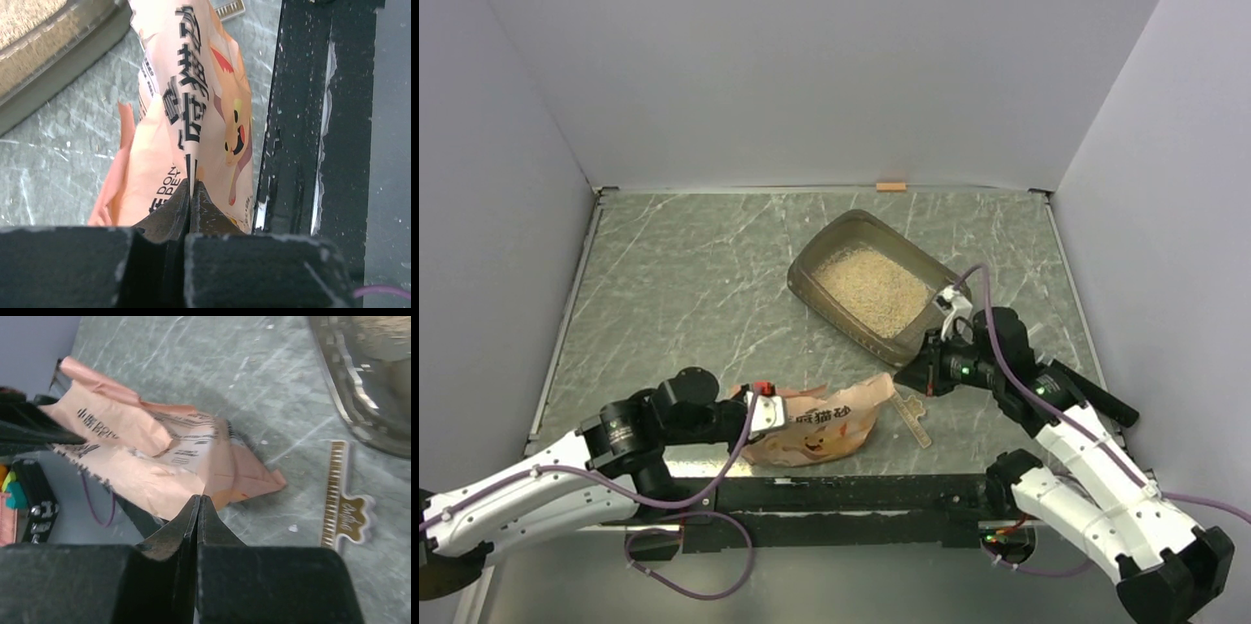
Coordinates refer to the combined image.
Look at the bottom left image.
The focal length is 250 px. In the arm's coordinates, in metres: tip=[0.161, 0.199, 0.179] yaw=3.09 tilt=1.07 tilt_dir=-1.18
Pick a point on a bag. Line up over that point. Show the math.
Bag: pixel (161, 463)
Where the gripper would land: (300, 489)
Error right in the image: about -0.051 m
Error up in the image: about 0.023 m
Image right, in the arm's axes = (cos(yaw), sin(yaw)) = (cos(3.09), sin(3.09)) = (-0.999, 0.052)
Image up, in the arm's axes = (-sin(yaw), cos(yaw)) = (-0.052, -0.999)
Move = error right * image right + error up * image up = -0.051 * (-0.999, 0.052) + 0.023 * (-0.052, -0.999) = (0.050, -0.026) m
New position = tip + move = (0.161, 0.199) + (0.050, -0.026) = (0.211, 0.173) m
Distance to move = sqrt(0.050^2 + (-0.026)^2) = 0.056 m
Lined up to begin with (within 0.02 m)? 0.056 >= 0.02, so no
